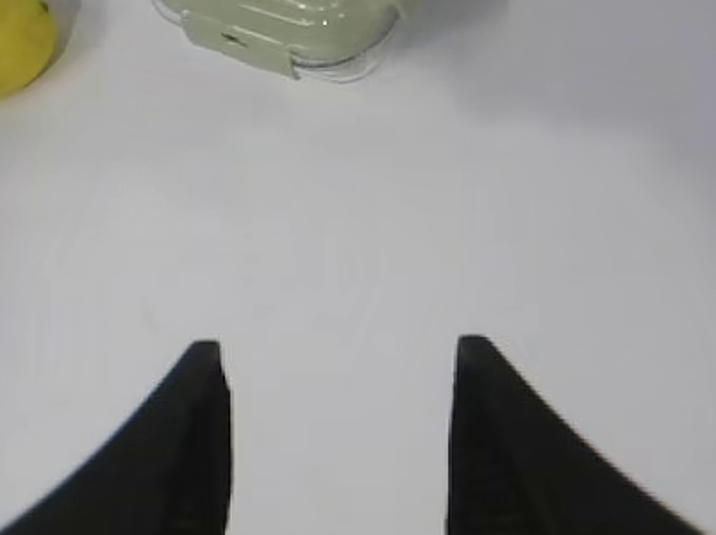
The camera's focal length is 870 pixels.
I'm wondering how far point (x=325, y=403) is from point (x=620, y=18). [meters] -> approx. 0.190 m
need distance point (x=441, y=173) to point (x=438, y=403)
[meters] -> approx. 0.089 m
How far do you reckon point (x=208, y=93) is from point (x=186, y=257)? [meters] -> approx. 0.073 m
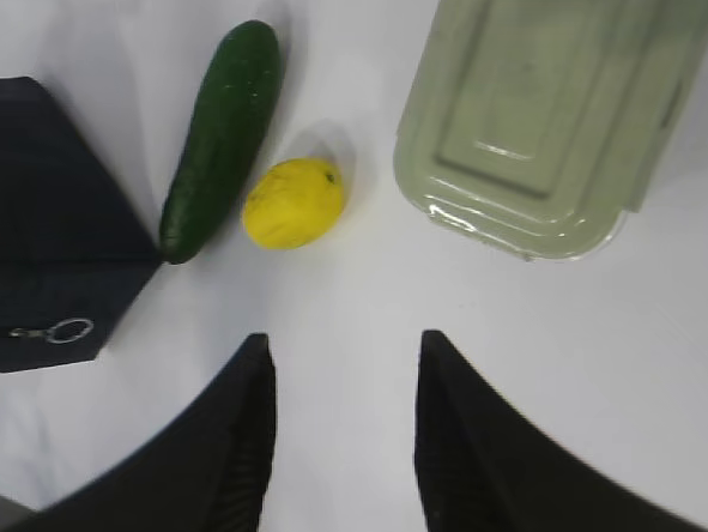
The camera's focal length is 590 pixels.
I'm wondering how far point (x=70, y=161) is from point (x=377, y=406). [meters] -> approx. 0.297 m
need distance point (x=102, y=20) to point (x=469, y=328)
[meters] -> approx. 0.402 m
How far do you reckon point (x=25, y=431) is from point (x=515, y=343)? [meters] -> approx. 0.525 m
